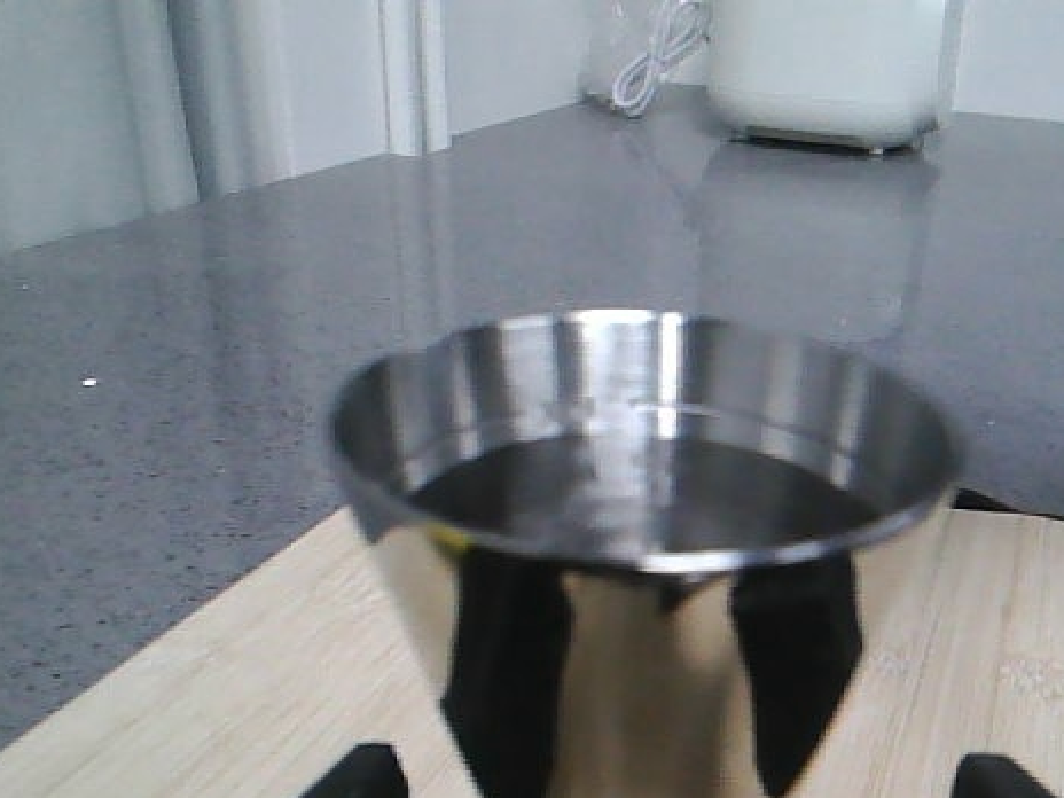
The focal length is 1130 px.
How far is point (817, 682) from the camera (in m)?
0.076
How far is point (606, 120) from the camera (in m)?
1.059
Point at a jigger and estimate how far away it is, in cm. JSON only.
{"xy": [645, 528], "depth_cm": 9.4}
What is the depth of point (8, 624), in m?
0.286
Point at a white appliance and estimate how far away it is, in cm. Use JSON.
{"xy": [803, 69], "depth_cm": 93.4}
